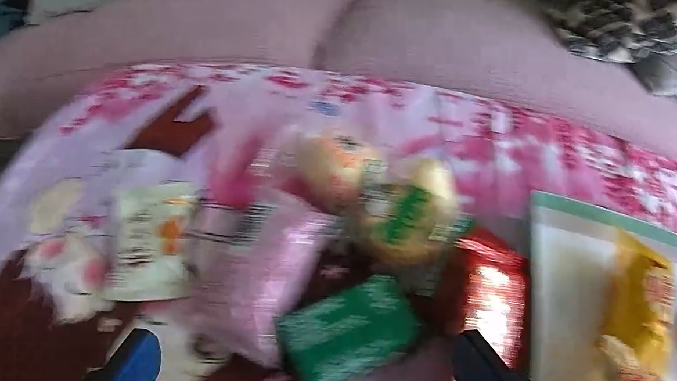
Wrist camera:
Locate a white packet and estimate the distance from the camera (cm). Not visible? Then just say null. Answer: (148, 245), 22.1 centimeters
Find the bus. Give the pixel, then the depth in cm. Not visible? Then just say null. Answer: null
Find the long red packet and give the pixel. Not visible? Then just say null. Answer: (501, 307)
